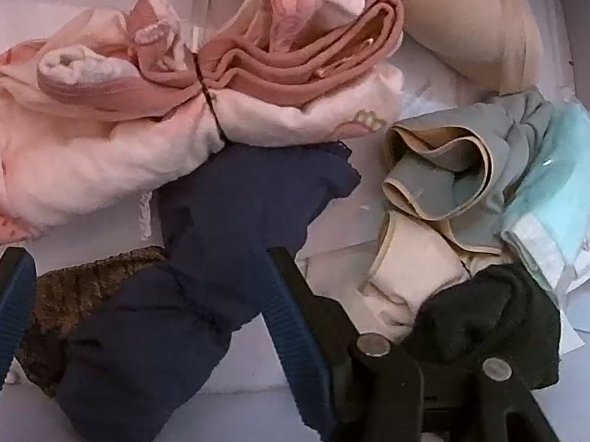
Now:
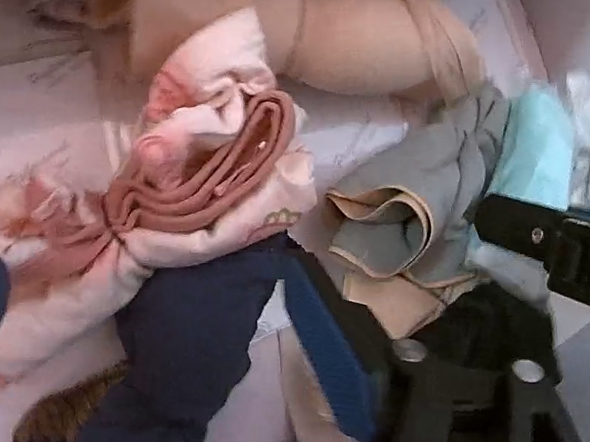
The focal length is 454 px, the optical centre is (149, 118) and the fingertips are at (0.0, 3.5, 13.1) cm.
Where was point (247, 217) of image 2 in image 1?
[340, 106]
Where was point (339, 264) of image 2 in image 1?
[388, 199]
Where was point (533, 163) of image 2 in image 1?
[572, 165]
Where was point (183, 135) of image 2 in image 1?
out of view
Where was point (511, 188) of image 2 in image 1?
[548, 182]
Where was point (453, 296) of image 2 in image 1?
[477, 267]
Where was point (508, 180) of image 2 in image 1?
[546, 174]
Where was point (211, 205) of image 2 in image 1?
[312, 83]
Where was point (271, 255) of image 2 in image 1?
[342, 160]
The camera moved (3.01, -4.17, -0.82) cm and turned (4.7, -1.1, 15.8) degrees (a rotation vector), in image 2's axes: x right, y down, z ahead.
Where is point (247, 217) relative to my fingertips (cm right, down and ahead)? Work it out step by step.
Match in image 1: (340, 106)
Lens distortion: large, but it mostly cancels out here
With the camera's turn undone = (340, 106) rotated by (-4.7, 1.1, -15.8) degrees = (344, 90)
Shift in y = 90 - 217 = -127 px
Pixels from centre = 90 - 118 = -28 px
Depth = (focal length * move down - pixels from centre * move ahead) / shift = (454 * (-4.17) - (-28) * (-0.82)) / (-127) = (-1893.18 - 22.96) / (-127) = -1916.14 / (-127) = 15.1 cm
Right of the camera = (x - centre x) * depth / focal length = (247 - 149) * 15.1 / 454 = 3.3 cm
Down from the camera = (y - centre y) * depth / focal length = (217 - 118) * 15.1 / 454 = 3.3 cm
Offset = (right, down, depth) - fingertips = (3.3, 3.3, 15.1) - (0.0, 3.5, 13.1) = (3.3, -0.2, 2.0) cm
Between the fingers? no
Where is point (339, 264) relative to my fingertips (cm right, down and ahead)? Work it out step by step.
Match in image 1: (388, 199)
Lens distortion: too large to triangulate
Depth by eye ≈ 17.6 cm
Right of the camera ≈ 8.2 cm
Down from the camera ≈ 6.3 cm
Offset = (right, down, depth) - fingertips = (8.2, 6.3, 17.6) - (0.0, 3.5, 13.1) = (8.2, 2.8, 4.5) cm
Between the fingers? no
